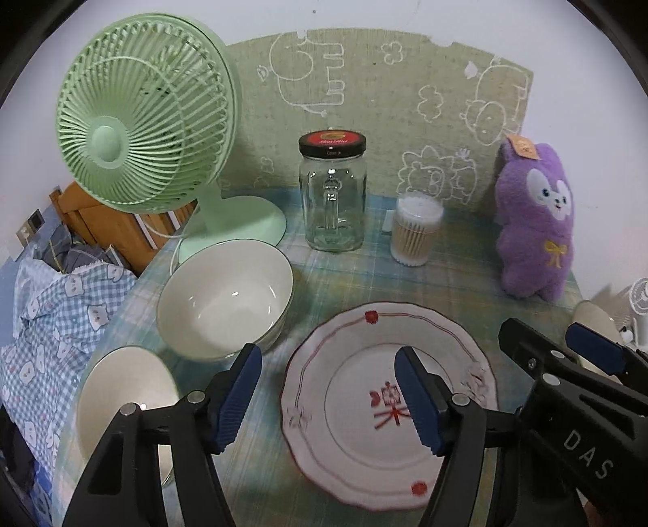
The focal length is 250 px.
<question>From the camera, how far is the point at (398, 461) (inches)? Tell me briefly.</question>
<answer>The z-distance from the camera to the point at (398, 461) is 6.2 in.</answer>
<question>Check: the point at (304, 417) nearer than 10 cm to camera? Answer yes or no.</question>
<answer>no</answer>
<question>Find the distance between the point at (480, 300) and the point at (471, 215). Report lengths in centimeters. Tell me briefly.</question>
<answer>The Euclidean distance from the point at (480, 300) to the point at (471, 215) measures 17.2 cm.</answer>
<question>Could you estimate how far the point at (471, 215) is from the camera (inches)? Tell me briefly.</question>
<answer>The point at (471, 215) is at a depth of 14.0 in.</answer>
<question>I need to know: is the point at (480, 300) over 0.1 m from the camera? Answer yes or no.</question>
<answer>yes</answer>
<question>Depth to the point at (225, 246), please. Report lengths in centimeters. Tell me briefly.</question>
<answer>The point at (225, 246) appears at a camera distance of 23.2 cm.</answer>
